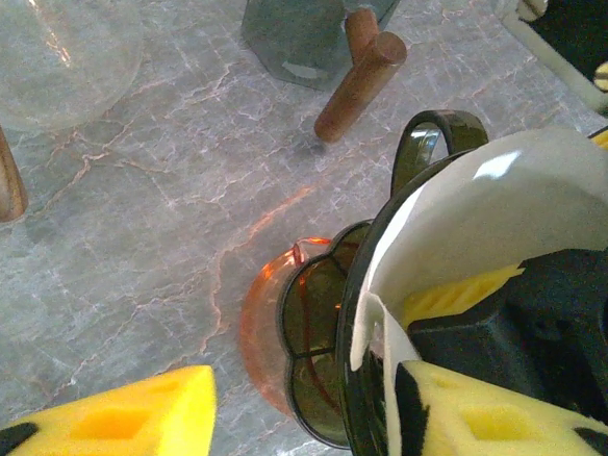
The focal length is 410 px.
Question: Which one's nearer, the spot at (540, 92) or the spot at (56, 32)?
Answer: spot at (56, 32)

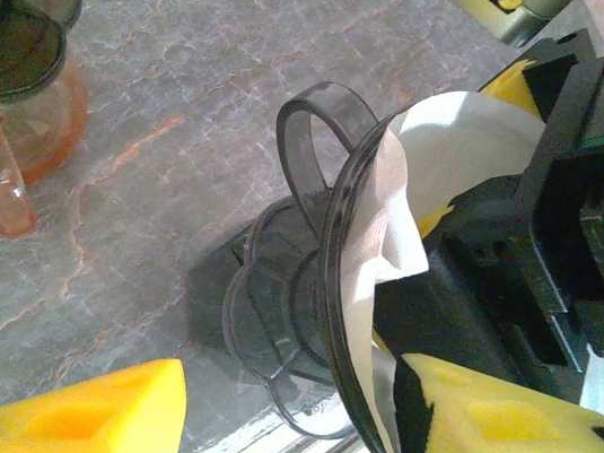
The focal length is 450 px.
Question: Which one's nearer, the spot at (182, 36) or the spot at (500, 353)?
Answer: spot at (500, 353)

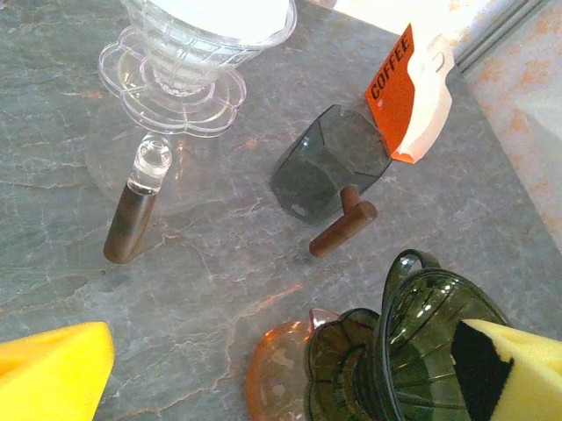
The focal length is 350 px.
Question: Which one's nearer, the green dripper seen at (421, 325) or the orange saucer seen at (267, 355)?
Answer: green dripper

